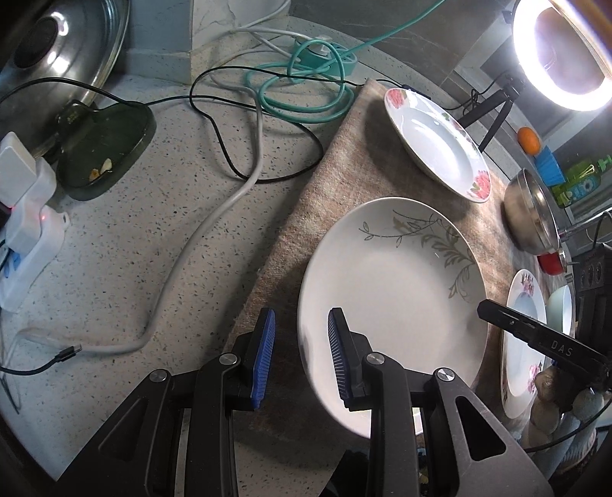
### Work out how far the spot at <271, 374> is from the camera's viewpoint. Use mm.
135

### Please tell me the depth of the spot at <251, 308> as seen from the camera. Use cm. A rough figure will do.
14

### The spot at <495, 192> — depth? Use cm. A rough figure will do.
29

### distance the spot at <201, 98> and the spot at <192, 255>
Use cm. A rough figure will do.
20

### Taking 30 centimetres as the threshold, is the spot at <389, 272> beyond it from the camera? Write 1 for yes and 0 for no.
0

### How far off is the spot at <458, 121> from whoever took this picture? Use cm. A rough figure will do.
31

